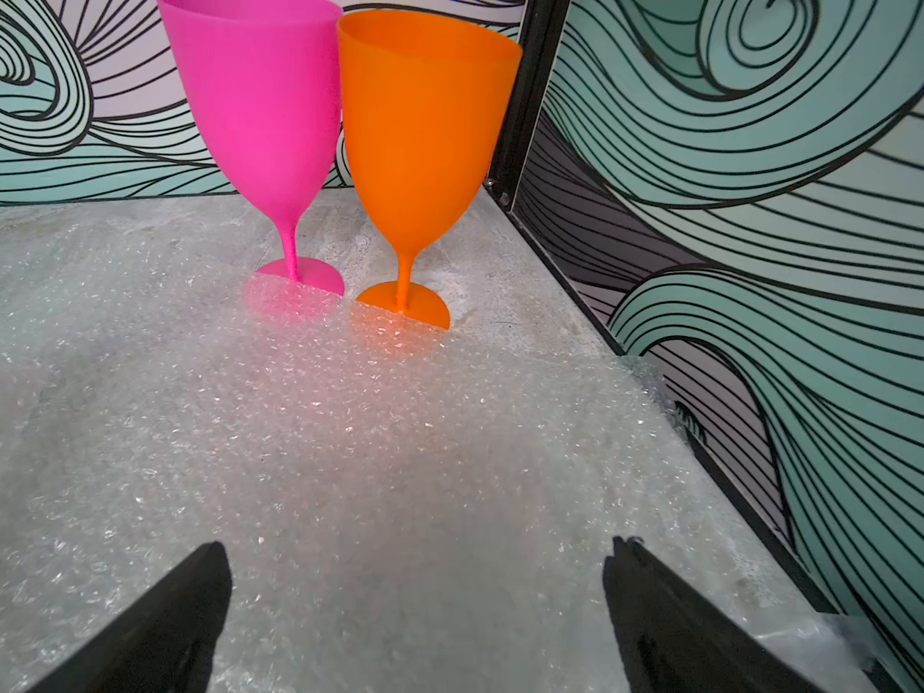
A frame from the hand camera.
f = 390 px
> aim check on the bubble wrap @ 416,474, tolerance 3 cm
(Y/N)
N
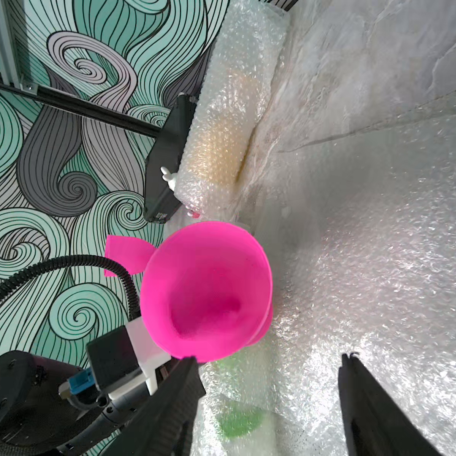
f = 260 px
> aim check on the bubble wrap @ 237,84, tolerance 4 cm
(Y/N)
N
